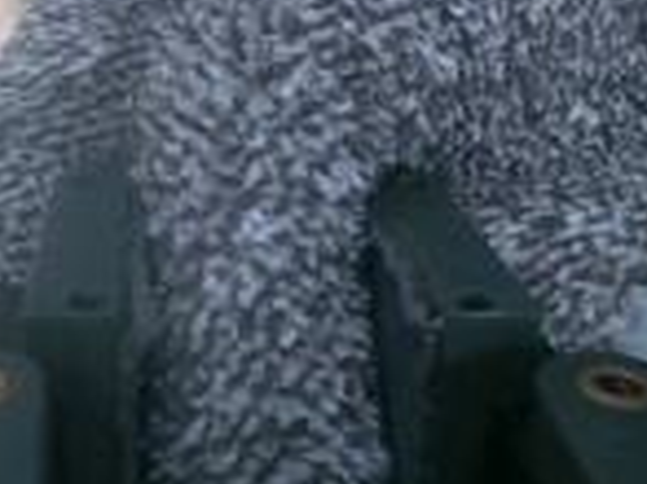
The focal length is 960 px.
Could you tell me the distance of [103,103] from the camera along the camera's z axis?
0.305 feet

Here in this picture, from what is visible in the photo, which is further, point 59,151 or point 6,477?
point 59,151

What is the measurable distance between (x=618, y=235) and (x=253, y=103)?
0.03 m

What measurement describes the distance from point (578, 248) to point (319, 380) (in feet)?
0.09

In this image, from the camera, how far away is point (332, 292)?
0.249ft

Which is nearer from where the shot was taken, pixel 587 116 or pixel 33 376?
pixel 33 376

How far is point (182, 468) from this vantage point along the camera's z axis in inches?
2.81

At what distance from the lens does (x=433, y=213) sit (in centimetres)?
8.0

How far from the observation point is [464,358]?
0.07 m

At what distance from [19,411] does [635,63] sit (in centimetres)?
6.5

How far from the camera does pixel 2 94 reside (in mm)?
94

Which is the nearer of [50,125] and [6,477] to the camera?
[6,477]

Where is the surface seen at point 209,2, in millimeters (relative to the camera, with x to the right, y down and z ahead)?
(-11, -22, 86)

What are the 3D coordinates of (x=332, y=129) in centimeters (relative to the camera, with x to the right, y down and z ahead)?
(0.0, -0.9, 8.1)

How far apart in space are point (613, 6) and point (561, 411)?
1.69 inches

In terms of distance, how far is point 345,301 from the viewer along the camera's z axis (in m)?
0.08

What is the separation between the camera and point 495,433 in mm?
72

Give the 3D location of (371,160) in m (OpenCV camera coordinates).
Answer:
(0.004, -0.007, 0.083)

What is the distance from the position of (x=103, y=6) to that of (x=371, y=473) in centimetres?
5.3

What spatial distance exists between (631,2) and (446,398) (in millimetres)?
45

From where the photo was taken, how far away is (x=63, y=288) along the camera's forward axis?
0.07 meters
